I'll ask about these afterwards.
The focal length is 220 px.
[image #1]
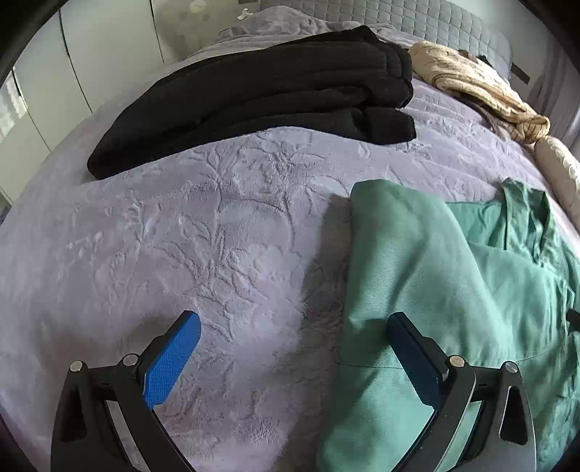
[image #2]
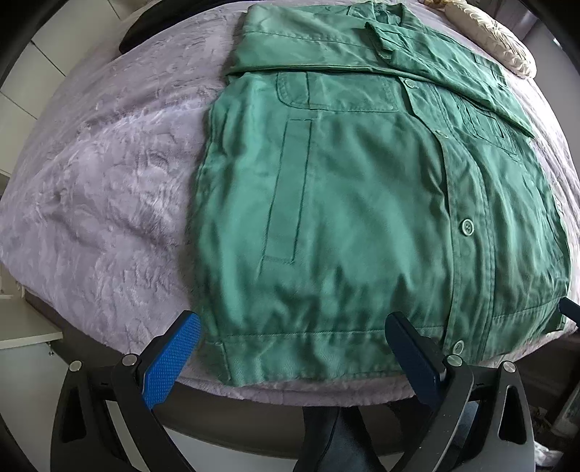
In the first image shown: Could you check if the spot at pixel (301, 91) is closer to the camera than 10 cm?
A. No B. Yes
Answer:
A
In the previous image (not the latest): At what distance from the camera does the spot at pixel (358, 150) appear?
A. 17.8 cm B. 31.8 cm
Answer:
A
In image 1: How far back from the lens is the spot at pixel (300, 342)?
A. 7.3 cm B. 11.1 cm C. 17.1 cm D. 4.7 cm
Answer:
B
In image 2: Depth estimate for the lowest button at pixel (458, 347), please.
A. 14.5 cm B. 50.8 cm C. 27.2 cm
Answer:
A
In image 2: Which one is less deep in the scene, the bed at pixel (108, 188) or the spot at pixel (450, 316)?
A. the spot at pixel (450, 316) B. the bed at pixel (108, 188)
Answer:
A
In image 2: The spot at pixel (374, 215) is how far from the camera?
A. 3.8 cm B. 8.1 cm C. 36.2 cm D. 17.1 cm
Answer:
D
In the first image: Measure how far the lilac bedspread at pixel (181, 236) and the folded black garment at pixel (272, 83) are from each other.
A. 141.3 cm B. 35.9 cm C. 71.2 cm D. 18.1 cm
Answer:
D
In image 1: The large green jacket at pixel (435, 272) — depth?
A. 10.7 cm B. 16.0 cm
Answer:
A
